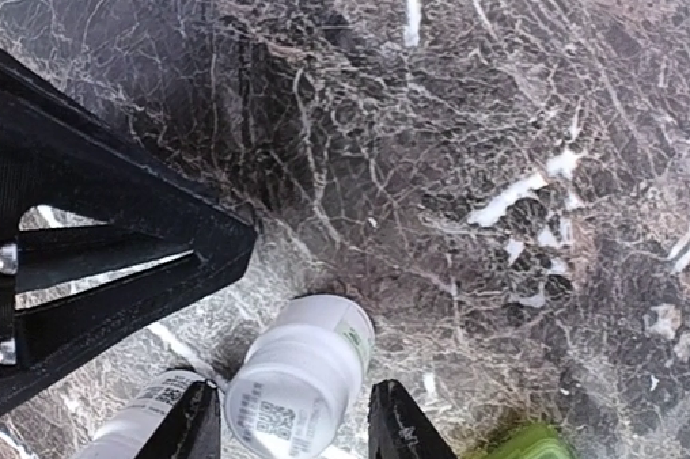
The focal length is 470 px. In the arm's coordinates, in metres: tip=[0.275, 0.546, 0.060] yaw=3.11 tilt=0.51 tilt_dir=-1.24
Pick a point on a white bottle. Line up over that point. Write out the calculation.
White bottle: pixel (295, 389)
Where the gripper would land: (294, 403)
Error right in the picture ≈ 0.002 m
Error up in the picture ≈ 0.007 m
Picture right, in the arm's axes = (cos(yaw), sin(yaw)) = (cos(3.11), sin(3.11)) = (-1.000, 0.032)
Picture up, in the arm's axes = (-sin(yaw), cos(yaw)) = (-0.032, -1.000)
Move = error right · picture right + error up · picture up = 0.002 · (-1.000, 0.032) + 0.007 · (-0.032, -1.000) = (-0.002, -0.007) m
Target = tip + move = (0.275, 0.546) + (-0.002, -0.007) = (0.273, 0.539) m
Distance to move = √((-0.002)² + (-0.007)²) = 0.007 m
Lined up before the move (within 0.02 m)? 0.007 < 0.02, so yes
